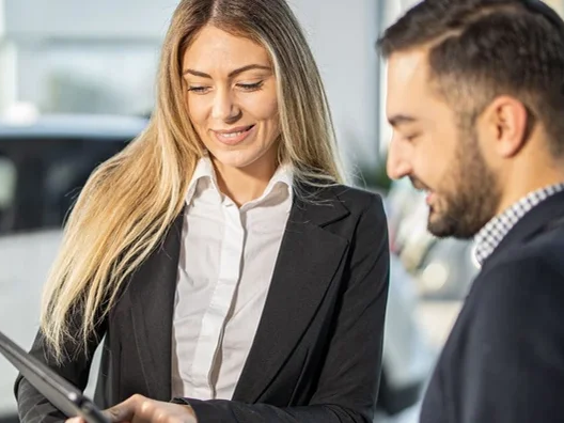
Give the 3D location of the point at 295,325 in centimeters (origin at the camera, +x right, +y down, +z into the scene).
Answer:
(2, 16, 183)

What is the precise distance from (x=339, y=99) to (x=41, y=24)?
185 cm

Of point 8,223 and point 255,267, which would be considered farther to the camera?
point 8,223

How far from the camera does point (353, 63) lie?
6853 mm

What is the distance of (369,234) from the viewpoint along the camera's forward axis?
193 centimetres

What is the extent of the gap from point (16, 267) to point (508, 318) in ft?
10.8

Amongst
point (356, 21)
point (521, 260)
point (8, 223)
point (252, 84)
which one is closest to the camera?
point (521, 260)

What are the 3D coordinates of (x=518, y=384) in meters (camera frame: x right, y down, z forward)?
(0.20, 0.14, 1.11)

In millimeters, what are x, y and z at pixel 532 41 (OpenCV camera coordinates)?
(231, -158, 1227)

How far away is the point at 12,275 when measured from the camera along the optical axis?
4211 millimetres

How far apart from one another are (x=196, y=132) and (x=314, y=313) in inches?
13.5

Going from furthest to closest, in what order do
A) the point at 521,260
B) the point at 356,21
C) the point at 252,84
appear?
the point at 356,21 > the point at 252,84 > the point at 521,260

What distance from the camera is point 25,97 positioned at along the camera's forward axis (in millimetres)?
7509

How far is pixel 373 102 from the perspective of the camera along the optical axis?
698 cm

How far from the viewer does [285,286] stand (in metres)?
1.86

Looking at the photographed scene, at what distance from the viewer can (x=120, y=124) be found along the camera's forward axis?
15.4ft

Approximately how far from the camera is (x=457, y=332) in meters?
1.17

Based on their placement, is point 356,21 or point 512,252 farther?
point 356,21

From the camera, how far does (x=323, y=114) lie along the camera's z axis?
1.99 m

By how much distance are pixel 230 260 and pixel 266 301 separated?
0.10 meters

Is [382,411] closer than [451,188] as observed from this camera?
No

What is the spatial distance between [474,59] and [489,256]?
7.3 inches

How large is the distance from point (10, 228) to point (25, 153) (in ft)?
0.91
